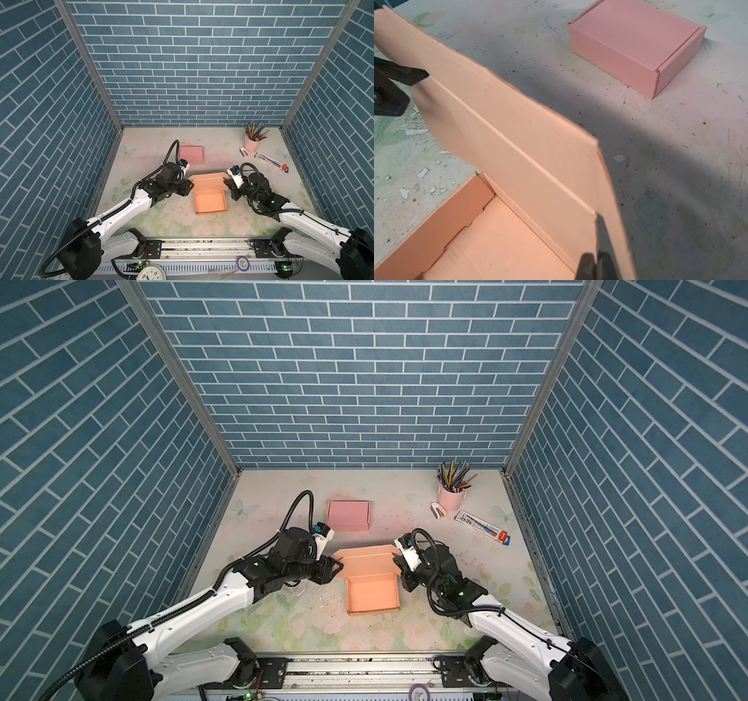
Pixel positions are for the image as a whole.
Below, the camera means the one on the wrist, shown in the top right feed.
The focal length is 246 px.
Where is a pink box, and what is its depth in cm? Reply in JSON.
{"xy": [638, 42], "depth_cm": 31.0}
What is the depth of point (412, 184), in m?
0.275
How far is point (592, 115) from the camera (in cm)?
30.6
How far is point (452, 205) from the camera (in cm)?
22.1
